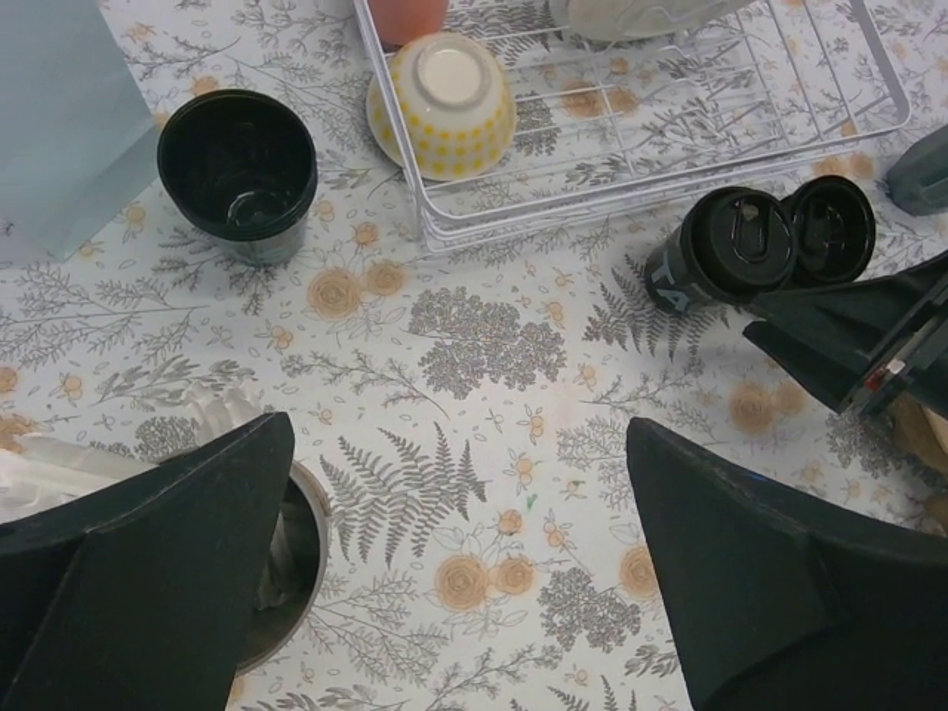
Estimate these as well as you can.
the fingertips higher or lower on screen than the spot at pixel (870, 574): Higher.
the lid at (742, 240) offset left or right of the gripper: 19.8 centimeters right.
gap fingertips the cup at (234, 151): 32.4 centimeters.
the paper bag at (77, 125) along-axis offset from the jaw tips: 24.1 centimeters.
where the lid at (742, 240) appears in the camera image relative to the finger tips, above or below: Above.
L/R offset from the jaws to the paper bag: 22.8 centimeters left.
